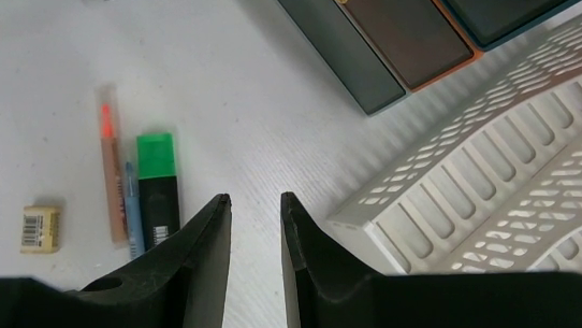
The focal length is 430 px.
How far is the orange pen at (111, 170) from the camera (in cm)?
31.6
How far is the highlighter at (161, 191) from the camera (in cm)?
30.2
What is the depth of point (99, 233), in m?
0.308
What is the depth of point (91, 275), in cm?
30.4
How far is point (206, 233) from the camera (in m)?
0.104
